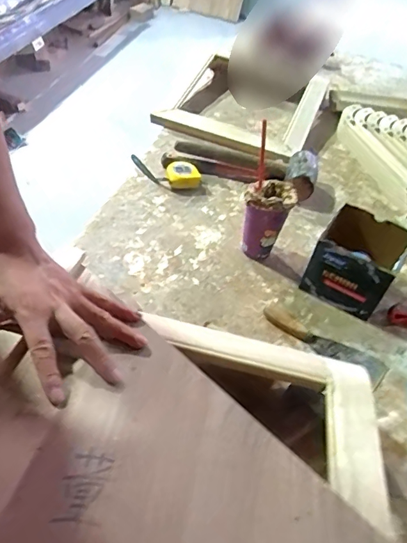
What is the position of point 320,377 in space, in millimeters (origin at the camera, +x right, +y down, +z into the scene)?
(132, 120, 500)

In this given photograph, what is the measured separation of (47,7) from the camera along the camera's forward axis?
212.2cm

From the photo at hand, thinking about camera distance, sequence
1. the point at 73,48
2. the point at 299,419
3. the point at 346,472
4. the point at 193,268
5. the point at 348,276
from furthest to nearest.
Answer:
the point at 73,48, the point at 193,268, the point at 348,276, the point at 299,419, the point at 346,472

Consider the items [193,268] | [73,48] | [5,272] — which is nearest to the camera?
[5,272]

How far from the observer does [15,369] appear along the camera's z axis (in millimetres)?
429

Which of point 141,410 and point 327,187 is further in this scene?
point 327,187

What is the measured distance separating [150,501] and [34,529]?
0.087m

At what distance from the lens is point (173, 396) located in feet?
1.415

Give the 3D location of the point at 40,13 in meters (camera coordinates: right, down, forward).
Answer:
(-0.718, -1.133, 2.065)

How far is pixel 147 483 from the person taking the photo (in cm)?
35.6

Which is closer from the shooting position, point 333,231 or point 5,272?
point 5,272

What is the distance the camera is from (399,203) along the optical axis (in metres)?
0.927

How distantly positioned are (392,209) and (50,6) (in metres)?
1.937

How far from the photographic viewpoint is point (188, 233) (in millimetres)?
848

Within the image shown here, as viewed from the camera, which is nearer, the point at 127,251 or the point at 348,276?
the point at 348,276

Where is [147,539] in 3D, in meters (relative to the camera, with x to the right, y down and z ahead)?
(-0.042, 0.200, 0.322)

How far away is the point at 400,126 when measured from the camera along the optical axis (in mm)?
1044

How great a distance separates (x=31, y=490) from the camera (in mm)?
339

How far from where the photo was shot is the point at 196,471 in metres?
0.370

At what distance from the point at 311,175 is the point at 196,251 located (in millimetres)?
289

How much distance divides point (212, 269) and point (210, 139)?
1.296 ft

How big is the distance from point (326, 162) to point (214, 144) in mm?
256

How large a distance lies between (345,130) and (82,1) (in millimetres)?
1803
